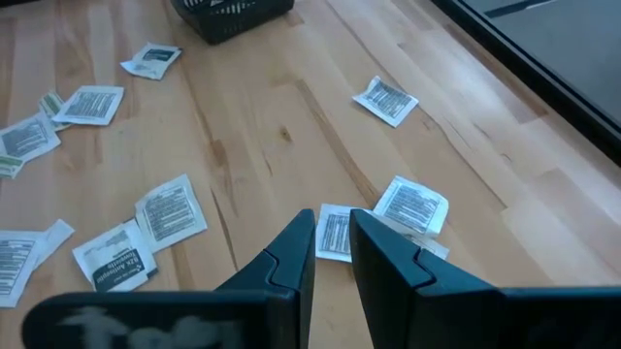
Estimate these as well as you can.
Point (471, 229): more than 10 cm from the lens or not?
yep

how much further is point (61, 51) than point (439, 278) from the cam
Reply in plain English.
The camera's distance to point (61, 51) is greater than its distance to point (439, 278) by 32.1 cm.

How far is point (336, 161) from me, looking through this camera? Reply in plain English.
The z-distance from the camera to point (336, 161) is 29.9 cm.

camera to point (160, 51) distance pls
Reply in plain English.
Point (160, 51) sits 38.1 cm from the camera.

What's the distance between point (336, 161) and point (61, 51)? Reply in plain English.
distance from point (336, 161) to point (61, 51) is roughly 36.7 cm

What's the camera depth reading for point (325, 51)? Reply in plain English.
From the viewpoint of this photo, point (325, 51) is 38.5 cm away.

How much distance separates the camera from point (321, 78)? Reply in plain English.
The estimated depth of point (321, 78) from the camera is 36.0 cm.

Please estimate how far point (321, 78) lies from point (439, 278). Reply in plain English.
The estimated distance from point (439, 278) to point (321, 78) is 32.4 cm.

